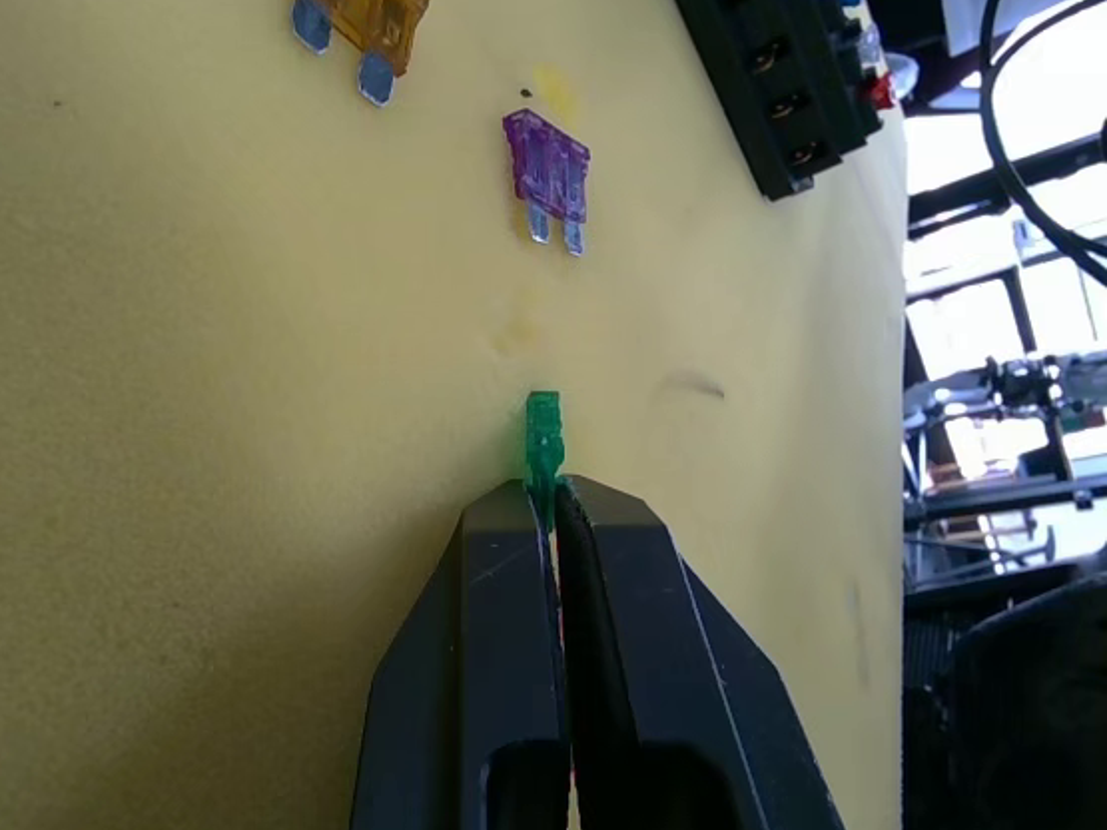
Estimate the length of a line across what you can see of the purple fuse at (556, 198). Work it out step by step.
True size ~ 2.1 cm
Edge pixels: (542, 117), (566, 250)
Size in pixels = sqrt((566 - 542)**2 + (250 - 117)**2) = 135 px
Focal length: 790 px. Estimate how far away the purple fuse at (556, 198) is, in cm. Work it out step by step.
Distance = focal length * true size / size in pixels = 790 * 2.1 / 135 = 12.3 cm
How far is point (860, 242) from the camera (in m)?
0.330
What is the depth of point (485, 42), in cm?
12.3
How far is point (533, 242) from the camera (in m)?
0.119
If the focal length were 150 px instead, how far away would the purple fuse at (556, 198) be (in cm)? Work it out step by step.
Distance = focal length * true size / size in pixels = 150 * 2.1 / 135 = 2.3 cm
